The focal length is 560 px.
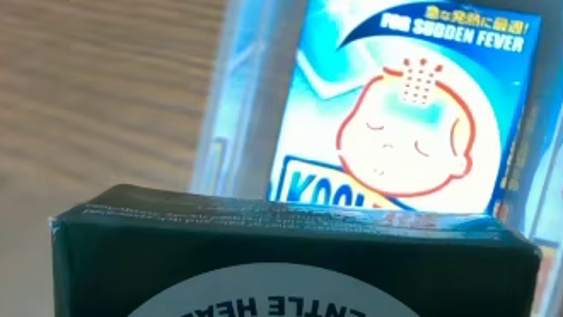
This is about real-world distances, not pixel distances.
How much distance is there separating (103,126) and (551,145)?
0.782 feet

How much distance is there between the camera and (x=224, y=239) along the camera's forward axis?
0.219ft

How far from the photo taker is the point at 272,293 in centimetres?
6.7

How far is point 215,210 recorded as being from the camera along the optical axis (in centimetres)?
7.8

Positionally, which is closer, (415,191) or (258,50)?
(415,191)

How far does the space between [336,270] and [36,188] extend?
0.30 meters

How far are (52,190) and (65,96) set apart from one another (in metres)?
0.06

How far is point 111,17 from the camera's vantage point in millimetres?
311

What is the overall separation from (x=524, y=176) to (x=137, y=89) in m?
0.21

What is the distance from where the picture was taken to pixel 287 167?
0.26 metres

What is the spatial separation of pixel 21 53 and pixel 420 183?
23.5 centimetres

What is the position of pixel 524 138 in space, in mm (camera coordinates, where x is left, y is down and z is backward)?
(-121, -9, -274)

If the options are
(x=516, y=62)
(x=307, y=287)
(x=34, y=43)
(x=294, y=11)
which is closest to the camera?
(x=307, y=287)

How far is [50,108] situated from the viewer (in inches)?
12.62

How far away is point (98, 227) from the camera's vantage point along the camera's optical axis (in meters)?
0.07

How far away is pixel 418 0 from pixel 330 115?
0.06 metres

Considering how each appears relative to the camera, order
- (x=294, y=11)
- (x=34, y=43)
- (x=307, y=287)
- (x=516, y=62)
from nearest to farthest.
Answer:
(x=307, y=287), (x=516, y=62), (x=294, y=11), (x=34, y=43)

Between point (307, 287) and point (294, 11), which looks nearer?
point (307, 287)

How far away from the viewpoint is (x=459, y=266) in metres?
0.07

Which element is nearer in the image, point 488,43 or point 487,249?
point 487,249

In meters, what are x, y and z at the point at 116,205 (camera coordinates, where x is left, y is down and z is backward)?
(0.022, 0.006, -0.075)

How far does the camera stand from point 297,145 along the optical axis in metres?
0.26

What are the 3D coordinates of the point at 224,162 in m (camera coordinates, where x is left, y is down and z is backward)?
(0.031, 0.003, -0.303)
